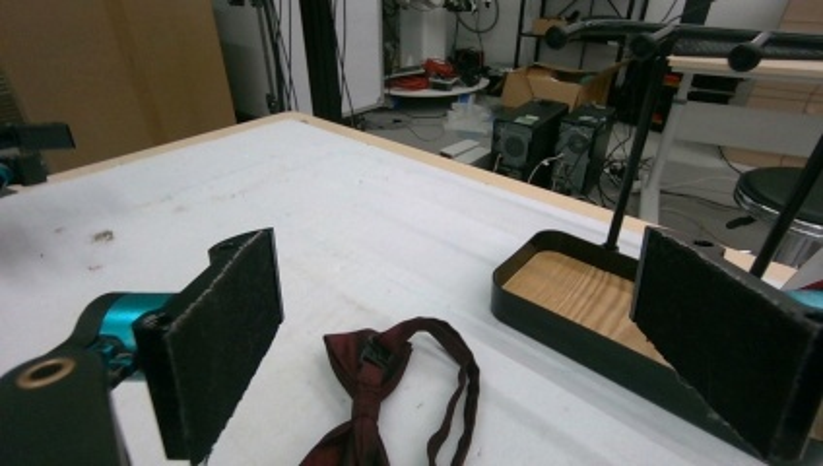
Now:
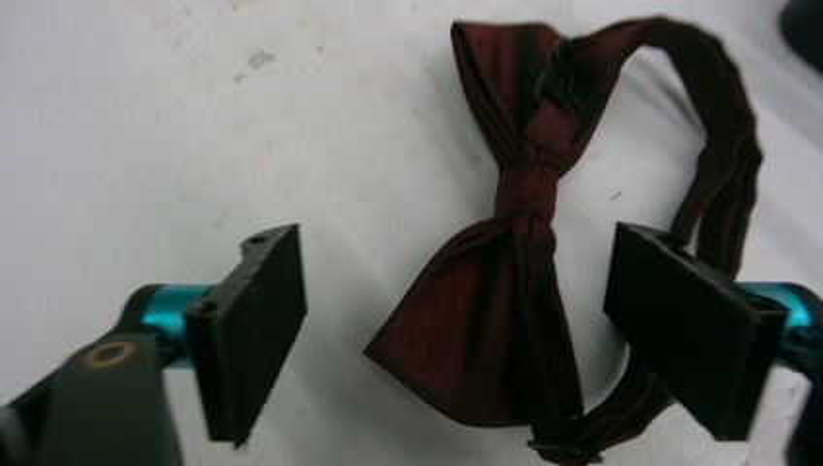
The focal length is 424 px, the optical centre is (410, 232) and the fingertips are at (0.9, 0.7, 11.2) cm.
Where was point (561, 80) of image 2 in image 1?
[374, 352]
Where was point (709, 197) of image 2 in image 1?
[460, 394]
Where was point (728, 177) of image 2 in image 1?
[467, 383]
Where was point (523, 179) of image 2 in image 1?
[358, 401]
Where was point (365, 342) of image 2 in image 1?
out of view
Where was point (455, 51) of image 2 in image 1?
[326, 348]
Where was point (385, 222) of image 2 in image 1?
[292, 443]
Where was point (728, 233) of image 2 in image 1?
[471, 410]
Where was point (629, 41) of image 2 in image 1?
[404, 330]
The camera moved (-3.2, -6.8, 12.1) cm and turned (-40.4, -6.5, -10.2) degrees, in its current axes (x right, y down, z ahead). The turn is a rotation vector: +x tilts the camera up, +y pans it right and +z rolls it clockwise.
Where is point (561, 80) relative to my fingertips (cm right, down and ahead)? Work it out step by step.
Same point in image 1: (374, 352)
Lens distortion: small
With the camera's turn undone = (374, 352) rotated by (40.4, 6.5, 10.2) degrees = (430, 35)
Shift in x = 430 - 561 = -131 px
Pixels from centre = 430 - 410 = 20 px
Depth = (focal length * move right - pixels from centre * move ahead) / shift = (424 * (-3.2) - 20 * 12.1) / (-131) = (-1356.8 - 242) / (-131) = -1598.8 / (-131) = 12.2 cm
Right of the camera = (x - centre x) * depth / focal length = (561 - 410) * 12.2 / 424 = 4.3 cm
Down from the camera = (y - centre y) * depth / focal length = (80 - 232) * 12.2 / 424 = -4.4 cm
From the fingertips = (right, down, depth) - fingertips = (4.3, -4.4, 12.2) - (0.9, 0.7, 11.2) = (3.4, -5.1, 1.0) cm
Would the fingertips close on that exact spot? no
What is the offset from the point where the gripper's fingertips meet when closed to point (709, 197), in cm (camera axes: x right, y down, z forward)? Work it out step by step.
Same point in image 1: (460, 394)
Lens distortion: small
With the camera's turn undone = (460, 394) rotated by (40.4, 6.5, 10.2) degrees = (508, 95)
Shift in x = 508 - 709 = -201 px
Pixels from centre = 508 - 410 = 98 px
Depth = (focal length * move right - pixels from centre * move ahead) / shift = (424 * (-3.2) - 98 * 12.1) / (-201) = (-1356.8 - 1185.8) / (-201) = -2542.6 / (-201) = 12.6 cm
Right of the camera ≈ 9.0 cm
Down from the camera ≈ -1.1 cm
From the fingertips = (right, down, depth) - fingertips = (9.0, -1.1, 12.6) - (0.9, 0.7, 11.2) = (8.1, -1.8, 1.4) cm
Would the fingertips close on that exact spot? no
